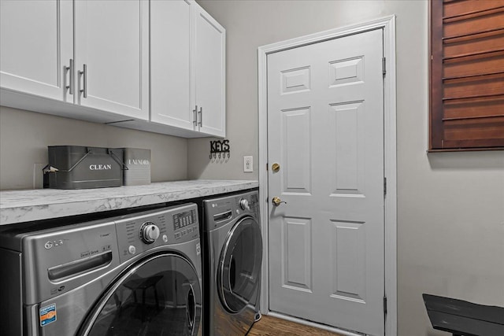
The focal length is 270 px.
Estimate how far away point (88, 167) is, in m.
1.310
